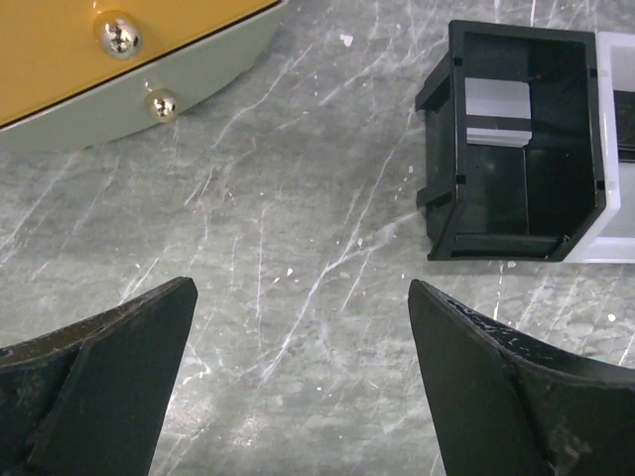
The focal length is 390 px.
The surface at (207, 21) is 110 mm above the work surface.
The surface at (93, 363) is 244 mm above the work surface.
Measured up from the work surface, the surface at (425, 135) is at 0 mm.
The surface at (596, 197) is 78 mm above the work surface.
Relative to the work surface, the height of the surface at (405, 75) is 0 mm.
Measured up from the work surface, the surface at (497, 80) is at 17 mm.
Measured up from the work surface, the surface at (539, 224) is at 19 mm.
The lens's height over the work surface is 338 mm.
